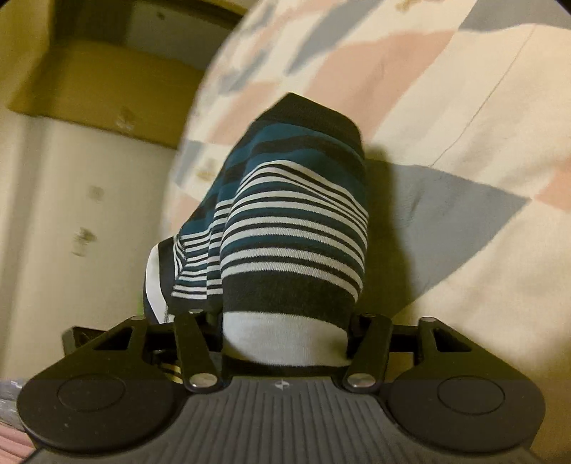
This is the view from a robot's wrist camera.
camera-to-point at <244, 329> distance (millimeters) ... 85
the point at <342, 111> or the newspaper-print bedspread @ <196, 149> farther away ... Not in the image
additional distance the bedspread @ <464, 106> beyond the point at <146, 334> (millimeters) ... 46
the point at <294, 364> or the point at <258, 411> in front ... point at <258, 411>
